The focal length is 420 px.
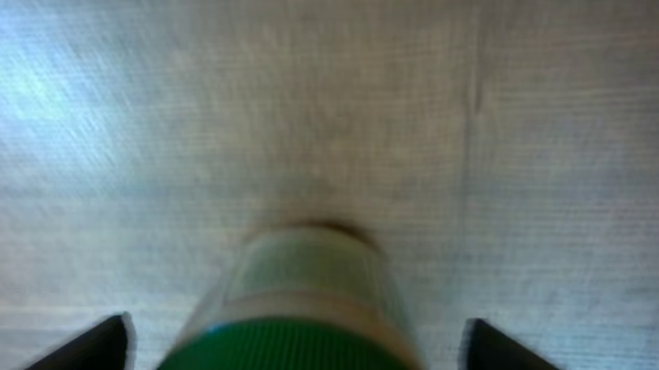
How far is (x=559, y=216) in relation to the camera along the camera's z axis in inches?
5.52

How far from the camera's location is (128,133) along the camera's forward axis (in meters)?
0.136

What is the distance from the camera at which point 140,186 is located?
0.458ft

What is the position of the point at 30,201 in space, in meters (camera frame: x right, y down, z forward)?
(-0.106, 0.006, 0.141)

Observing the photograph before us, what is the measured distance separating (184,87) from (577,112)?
122mm

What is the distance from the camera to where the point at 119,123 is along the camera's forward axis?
0.135 meters

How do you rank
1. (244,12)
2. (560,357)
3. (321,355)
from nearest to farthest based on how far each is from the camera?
(321,355), (244,12), (560,357)

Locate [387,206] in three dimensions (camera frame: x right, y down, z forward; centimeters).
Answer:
(1.9, 0.7, 14.0)

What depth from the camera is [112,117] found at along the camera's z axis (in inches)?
5.31

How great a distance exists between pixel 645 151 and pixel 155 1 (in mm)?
158

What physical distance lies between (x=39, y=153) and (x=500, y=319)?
16.8 cm

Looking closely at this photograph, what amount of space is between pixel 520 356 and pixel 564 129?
0.085 metres

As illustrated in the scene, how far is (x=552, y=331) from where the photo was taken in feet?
0.486

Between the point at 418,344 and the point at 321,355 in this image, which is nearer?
the point at 321,355

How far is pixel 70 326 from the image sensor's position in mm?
151

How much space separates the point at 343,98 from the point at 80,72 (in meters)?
0.087

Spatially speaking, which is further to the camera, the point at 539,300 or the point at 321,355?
the point at 539,300

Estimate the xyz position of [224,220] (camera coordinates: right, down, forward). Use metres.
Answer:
(-0.036, 0.012, 0.142)

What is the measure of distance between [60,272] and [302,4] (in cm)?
12.7

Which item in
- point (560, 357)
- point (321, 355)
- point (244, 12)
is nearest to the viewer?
point (321, 355)

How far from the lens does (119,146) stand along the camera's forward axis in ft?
0.449

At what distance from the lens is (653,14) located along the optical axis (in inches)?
5.03

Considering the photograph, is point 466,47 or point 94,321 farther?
point 94,321
